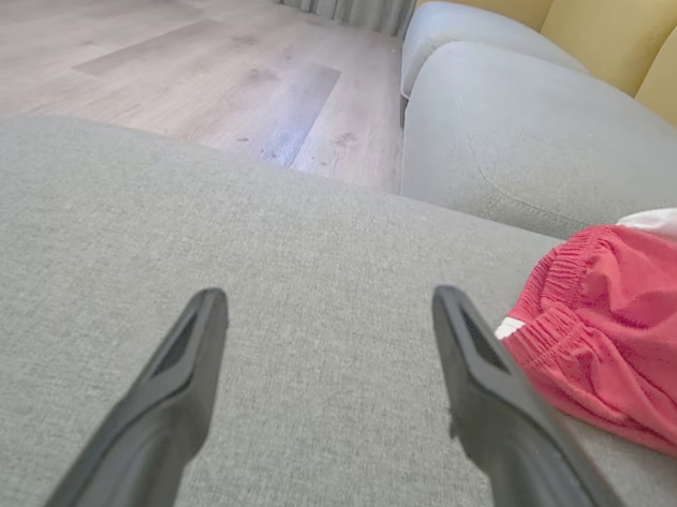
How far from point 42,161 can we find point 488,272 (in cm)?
29.0

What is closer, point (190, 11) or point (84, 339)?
point (84, 339)

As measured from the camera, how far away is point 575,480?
64 millimetres

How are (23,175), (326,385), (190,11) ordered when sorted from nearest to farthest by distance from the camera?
(326,385) < (23,175) < (190,11)

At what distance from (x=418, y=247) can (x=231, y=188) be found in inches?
5.14

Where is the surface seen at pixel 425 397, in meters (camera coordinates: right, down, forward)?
(0.036, 0.060, 0.220)

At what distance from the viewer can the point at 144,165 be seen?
353mm

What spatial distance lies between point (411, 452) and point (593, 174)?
0.57 metres

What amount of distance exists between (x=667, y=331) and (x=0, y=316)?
27.4cm

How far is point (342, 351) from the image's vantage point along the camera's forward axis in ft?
0.76

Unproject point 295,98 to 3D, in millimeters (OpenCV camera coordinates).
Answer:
(-147, -530, 1793)

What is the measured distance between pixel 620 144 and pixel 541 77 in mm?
425

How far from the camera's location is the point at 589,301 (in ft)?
0.85

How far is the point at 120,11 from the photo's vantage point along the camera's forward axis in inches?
87.81

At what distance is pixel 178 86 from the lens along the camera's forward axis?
1607 mm

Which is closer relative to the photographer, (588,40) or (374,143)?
(374,143)

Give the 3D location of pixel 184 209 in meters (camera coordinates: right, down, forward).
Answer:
(-0.091, -0.026, 0.307)

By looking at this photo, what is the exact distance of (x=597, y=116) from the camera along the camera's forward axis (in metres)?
0.92

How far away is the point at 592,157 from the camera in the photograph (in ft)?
2.28

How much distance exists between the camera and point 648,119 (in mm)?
1099

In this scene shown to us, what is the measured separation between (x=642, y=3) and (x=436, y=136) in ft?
3.94

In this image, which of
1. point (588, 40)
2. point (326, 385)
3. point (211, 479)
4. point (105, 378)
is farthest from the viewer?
point (588, 40)
